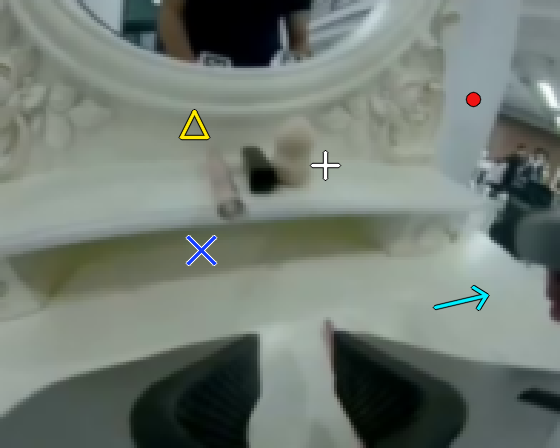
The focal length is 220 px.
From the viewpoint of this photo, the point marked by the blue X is 24 cm away.
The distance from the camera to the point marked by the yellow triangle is 21 cm.
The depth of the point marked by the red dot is 33 cm.
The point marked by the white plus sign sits 26 cm from the camera.
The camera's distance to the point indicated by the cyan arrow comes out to 21 cm.
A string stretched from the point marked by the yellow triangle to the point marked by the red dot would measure 54 cm.
